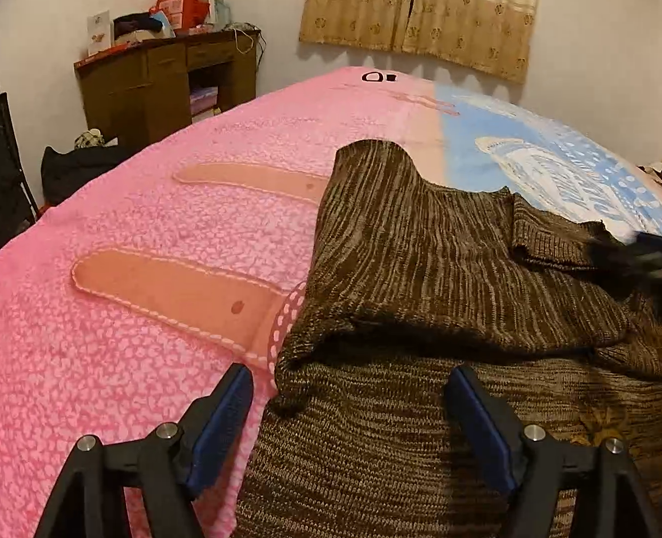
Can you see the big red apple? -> no
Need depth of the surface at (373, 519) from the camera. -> 0.071 m
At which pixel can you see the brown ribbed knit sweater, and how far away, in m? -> (446, 292), 0.122 m
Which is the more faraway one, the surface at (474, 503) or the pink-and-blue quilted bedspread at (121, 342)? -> the pink-and-blue quilted bedspread at (121, 342)
